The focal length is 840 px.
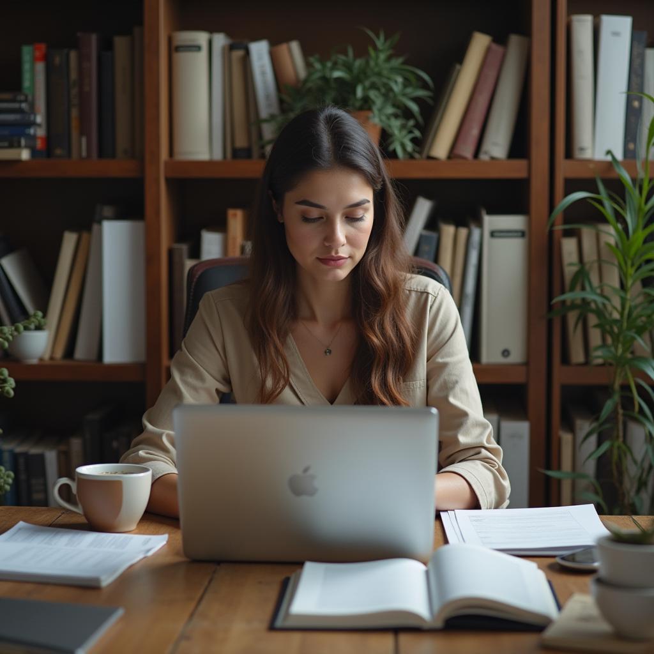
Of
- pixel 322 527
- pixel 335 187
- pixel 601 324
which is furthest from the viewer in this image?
pixel 601 324

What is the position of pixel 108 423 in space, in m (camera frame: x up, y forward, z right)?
(-0.28, 2.49, -0.65)

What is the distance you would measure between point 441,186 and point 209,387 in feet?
3.94

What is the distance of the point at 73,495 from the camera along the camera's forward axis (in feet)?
8.05

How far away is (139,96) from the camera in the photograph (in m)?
2.29

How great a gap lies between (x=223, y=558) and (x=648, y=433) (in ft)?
5.03

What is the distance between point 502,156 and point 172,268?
0.95 m

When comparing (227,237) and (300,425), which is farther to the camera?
(227,237)

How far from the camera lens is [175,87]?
2299mm

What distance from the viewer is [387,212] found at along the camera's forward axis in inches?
66.0

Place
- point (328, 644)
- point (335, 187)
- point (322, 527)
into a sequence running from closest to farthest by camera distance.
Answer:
point (328, 644), point (322, 527), point (335, 187)

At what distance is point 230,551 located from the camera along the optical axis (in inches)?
40.8

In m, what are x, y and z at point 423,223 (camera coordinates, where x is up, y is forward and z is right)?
(0.28, 2.32, 0.27)

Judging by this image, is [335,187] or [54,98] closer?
[335,187]

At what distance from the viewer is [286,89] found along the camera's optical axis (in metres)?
2.26

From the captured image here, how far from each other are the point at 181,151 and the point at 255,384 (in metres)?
0.92

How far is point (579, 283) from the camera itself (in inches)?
87.8

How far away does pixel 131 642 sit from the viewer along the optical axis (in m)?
0.82

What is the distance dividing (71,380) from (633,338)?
62.1 inches

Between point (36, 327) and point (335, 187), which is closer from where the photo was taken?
point (335, 187)

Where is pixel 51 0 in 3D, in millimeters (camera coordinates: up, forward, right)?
(974, 2512, -822)

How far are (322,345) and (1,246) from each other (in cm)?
122

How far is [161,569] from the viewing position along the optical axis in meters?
1.02
